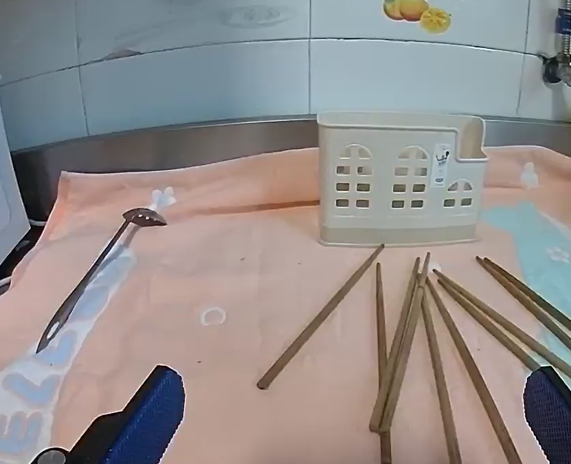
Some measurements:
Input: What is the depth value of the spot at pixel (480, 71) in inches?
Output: 21.6 in
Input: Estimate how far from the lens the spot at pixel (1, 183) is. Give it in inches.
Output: 18.4 in
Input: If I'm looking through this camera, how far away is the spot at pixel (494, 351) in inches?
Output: 12.4 in
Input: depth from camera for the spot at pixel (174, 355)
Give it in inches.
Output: 13.4 in
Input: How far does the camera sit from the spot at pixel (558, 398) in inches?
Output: 3.0 in
